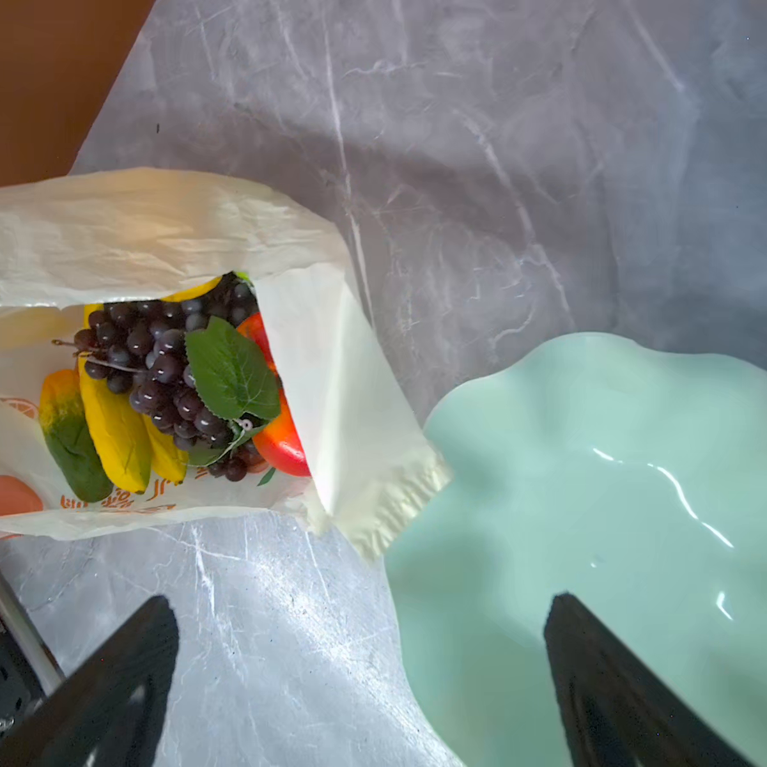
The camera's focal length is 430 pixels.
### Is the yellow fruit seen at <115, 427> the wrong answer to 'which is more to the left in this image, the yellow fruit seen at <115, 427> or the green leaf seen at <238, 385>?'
No.

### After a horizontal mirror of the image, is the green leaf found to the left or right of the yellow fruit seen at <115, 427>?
Left.

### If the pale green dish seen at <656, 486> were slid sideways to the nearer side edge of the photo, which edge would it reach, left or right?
Right.

